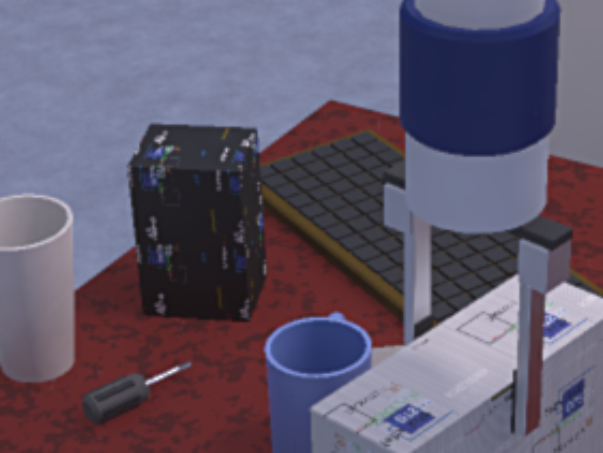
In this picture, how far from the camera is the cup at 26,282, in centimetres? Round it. 128 cm
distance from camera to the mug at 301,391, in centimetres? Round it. 120 cm
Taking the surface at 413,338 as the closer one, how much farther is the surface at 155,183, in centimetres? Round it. 33 cm
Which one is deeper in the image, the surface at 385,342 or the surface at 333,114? The surface at 333,114
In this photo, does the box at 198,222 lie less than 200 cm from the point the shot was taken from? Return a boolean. True
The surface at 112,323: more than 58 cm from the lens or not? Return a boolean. True
